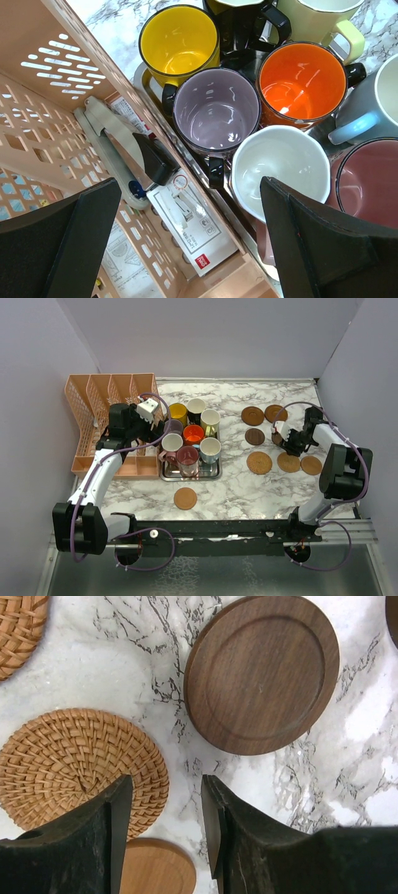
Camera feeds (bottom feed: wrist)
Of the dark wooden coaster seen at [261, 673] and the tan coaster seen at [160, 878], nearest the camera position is the dark wooden coaster.
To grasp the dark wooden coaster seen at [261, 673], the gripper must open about 9 centimeters.
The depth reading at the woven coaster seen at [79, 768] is 16 centimeters.
